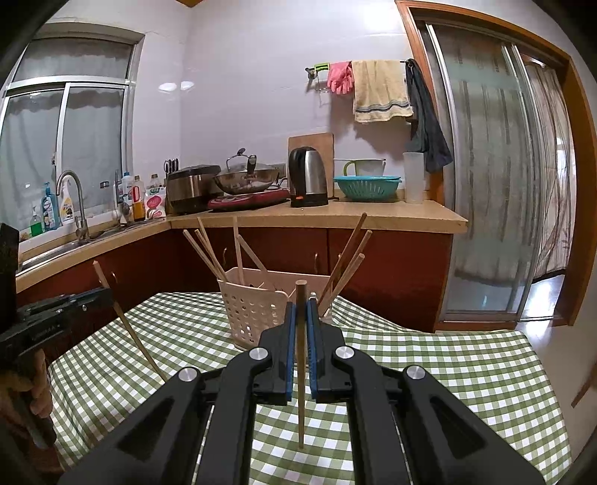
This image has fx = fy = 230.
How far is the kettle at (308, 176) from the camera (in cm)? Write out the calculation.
Physical span ~ 13.7 cm
Endpoints: (288, 178), (325, 175)
Apparent span = sqrt((325 - 288)**2 + (178 - 175)**2) = 37 px
Distance from the camera = focal length * physical span / apparent span = 230 * 13.7 / 37 = 85.2 cm
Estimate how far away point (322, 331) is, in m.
0.09
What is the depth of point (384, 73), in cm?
79.9
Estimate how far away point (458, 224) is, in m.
0.50
